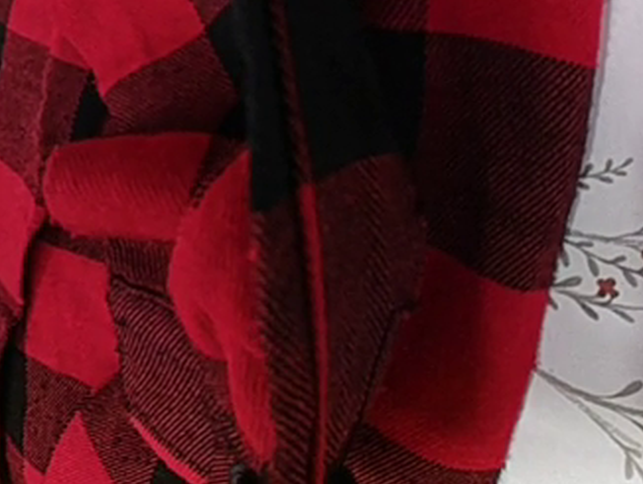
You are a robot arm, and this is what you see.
1. What is the distance between the camera and the surface at (640, 220)? Use a full sentence.
The distance between the camera and the surface at (640, 220) comes out to 10.5 centimetres.
2. What depth does the camera see the surface at (93, 277) at? Use a full sentence.
The depth at the surface at (93, 277) is 16.6 centimetres.
3. How far from the surface at (640, 220) is the surface at (93, 277)? Use a full sentence.
The real-world distance between the surface at (93, 277) and the surface at (640, 220) is approximately 12.8 centimetres.
4. What margin of depth does the surface at (454, 285) have over the surface at (322, 166)? Use a full sentence.
The camera's distance to the surface at (454, 285) is greater than its distance to the surface at (322, 166) by 4.0 centimetres.
